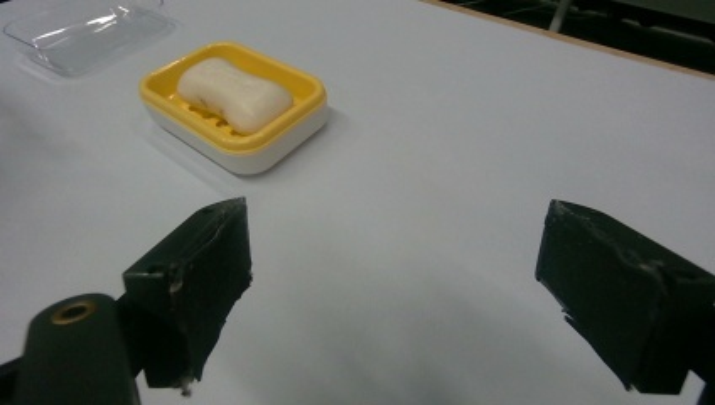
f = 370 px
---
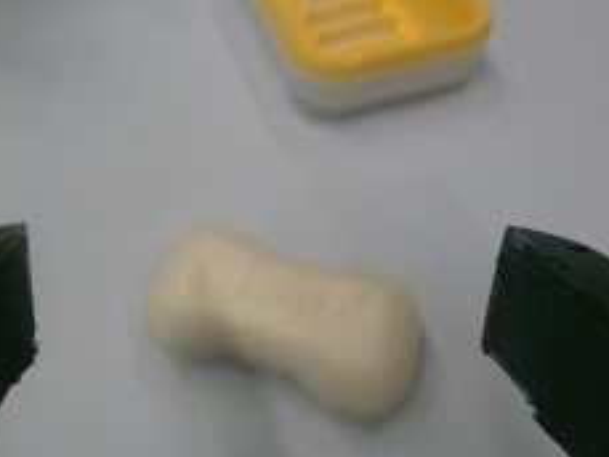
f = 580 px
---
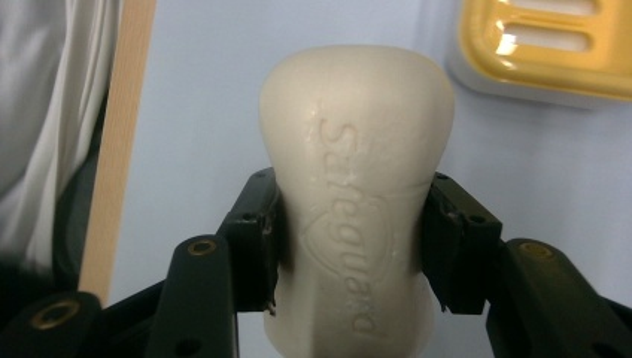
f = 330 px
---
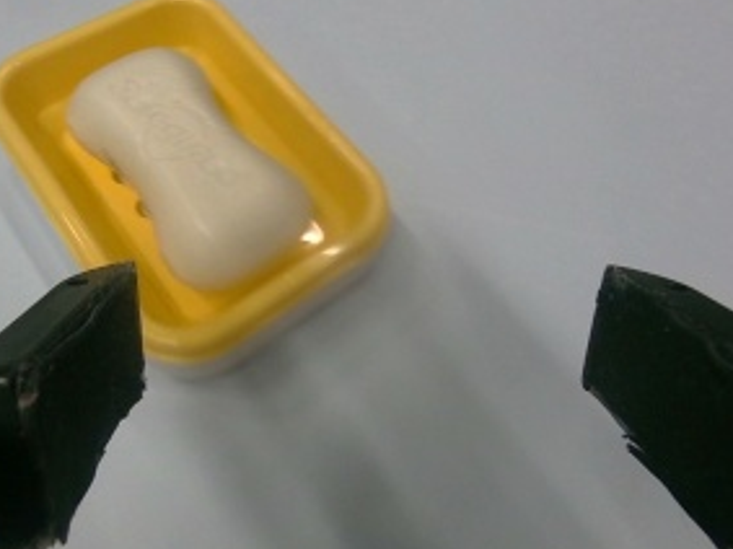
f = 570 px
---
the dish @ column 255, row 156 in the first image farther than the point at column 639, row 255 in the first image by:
17.3 cm.
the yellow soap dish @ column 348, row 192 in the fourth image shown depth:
19.0 cm.
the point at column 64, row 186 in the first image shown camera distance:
25.8 cm.
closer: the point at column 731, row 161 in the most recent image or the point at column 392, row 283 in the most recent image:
The point at column 392, row 283 in the most recent image.
